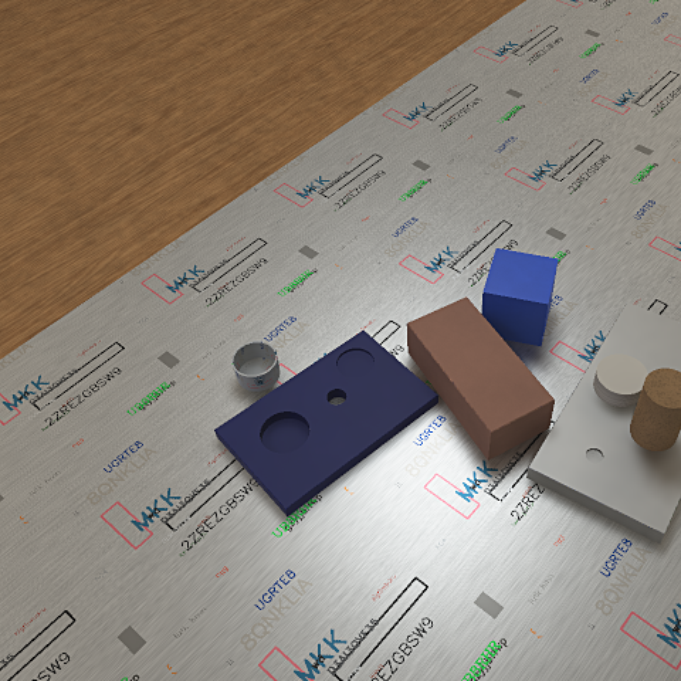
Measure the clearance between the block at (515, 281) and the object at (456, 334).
7 mm
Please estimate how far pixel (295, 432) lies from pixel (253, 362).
91 mm
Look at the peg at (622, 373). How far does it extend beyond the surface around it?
18 mm
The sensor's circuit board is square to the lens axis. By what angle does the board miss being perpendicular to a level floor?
50 deg
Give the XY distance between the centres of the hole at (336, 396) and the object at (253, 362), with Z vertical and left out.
83 mm
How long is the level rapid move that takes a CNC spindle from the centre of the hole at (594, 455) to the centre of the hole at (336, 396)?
227 mm
